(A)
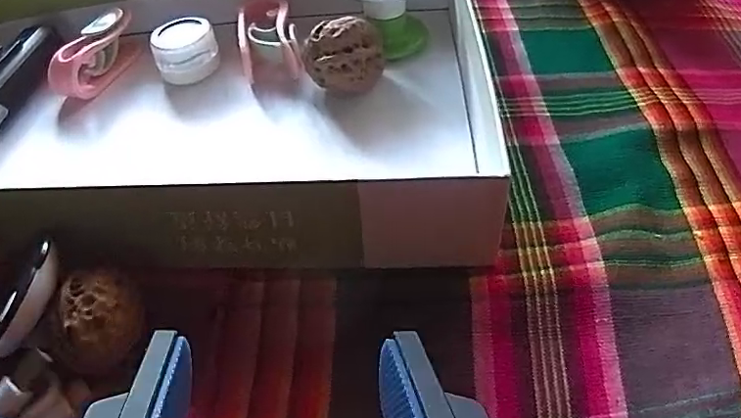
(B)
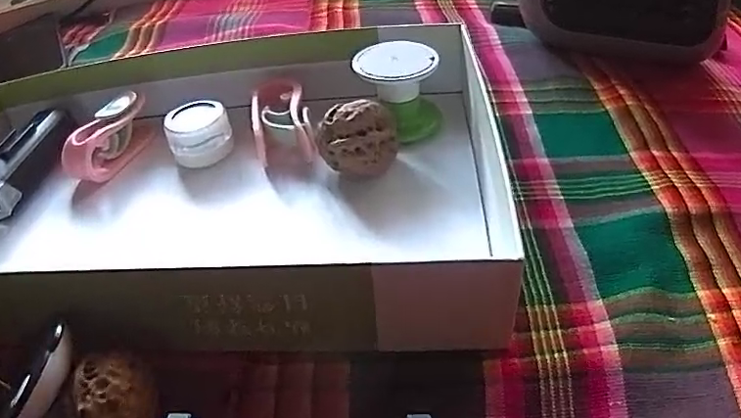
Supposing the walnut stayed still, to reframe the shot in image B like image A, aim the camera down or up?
Down.
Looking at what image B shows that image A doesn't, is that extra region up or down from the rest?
Up.
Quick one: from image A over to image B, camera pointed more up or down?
Up.
